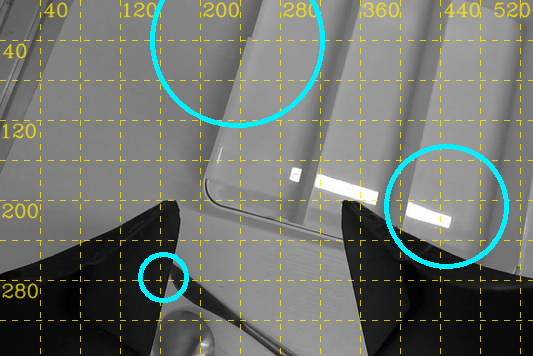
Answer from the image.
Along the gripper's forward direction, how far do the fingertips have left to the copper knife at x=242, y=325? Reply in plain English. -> Approximately 5 millimeters.
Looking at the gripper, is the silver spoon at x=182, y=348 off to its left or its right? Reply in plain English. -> Left.
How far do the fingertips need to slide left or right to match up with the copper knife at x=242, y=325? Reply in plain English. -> 19 millimeters to the left to line up with the copper knife at x=242, y=325.
